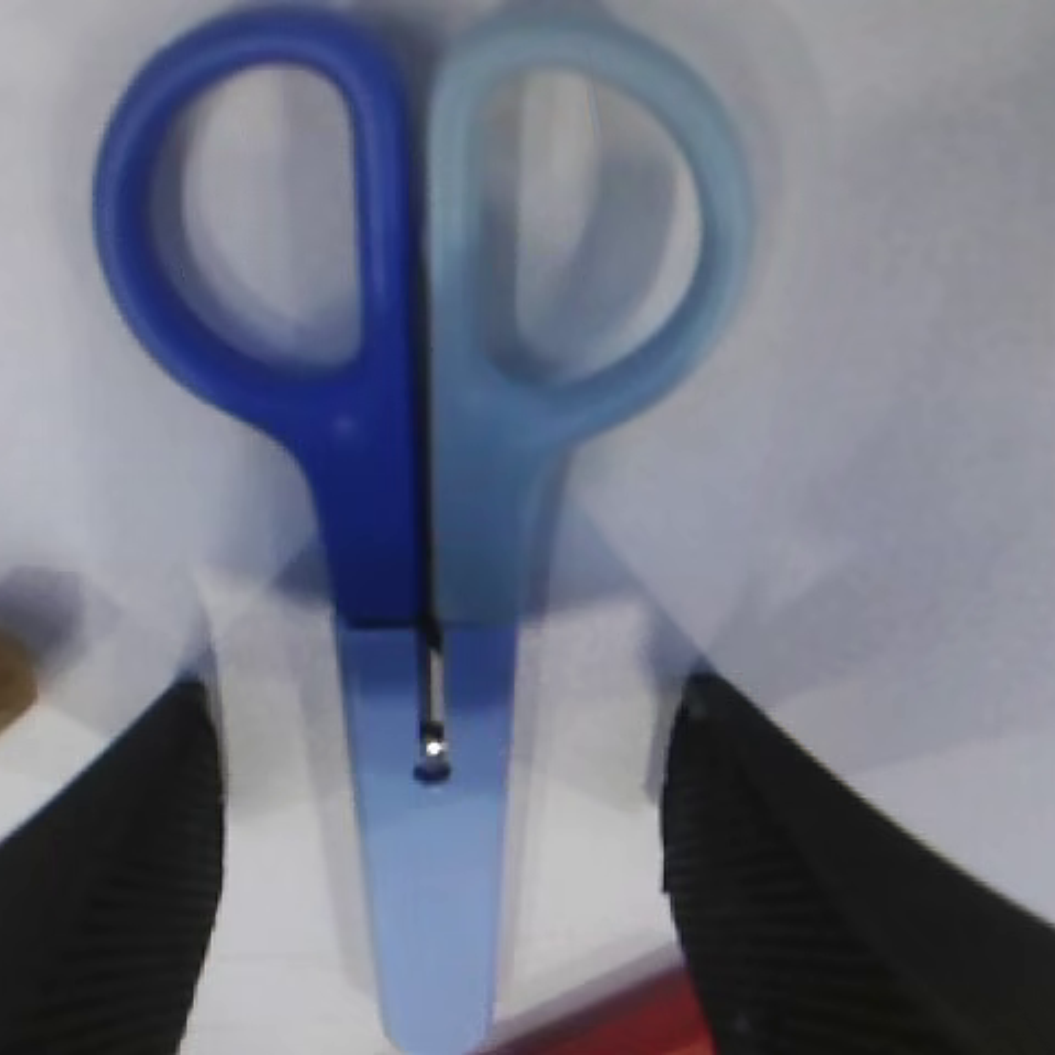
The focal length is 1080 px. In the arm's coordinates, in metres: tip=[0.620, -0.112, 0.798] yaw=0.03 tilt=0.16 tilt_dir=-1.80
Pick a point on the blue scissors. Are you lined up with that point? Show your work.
Blue scissors: at (427, 473)
Going straight down, the gripper lands at: (438, 712)
Offset right in the image ≈ -0.001 m
Offset up in the image ≈ 0.034 m
Image right, in the arm's axes = (cos(yaw), sin(yaw)) = (cos(0.03), sin(0.03)) = (1.000, 0.030)
Image up, in the arm's axes = (-sin(yaw), cos(yaw)) = (-0.030, 1.000)
Move = offset right * image right + offset up * image up = -0.001 * (1.000, 0.030) + 0.034 * (-0.030, 1.000) = (-0.002, 0.034) m
Goal = tip + move = (0.620, -0.112) + (-0.002, 0.034) = (0.618, -0.078) m
Length of the move = sqrt((-0.002)^2 + 0.034^2) = 0.034 m
Lined up (within 0.02 m)? 0.034 >= 0.02, so no
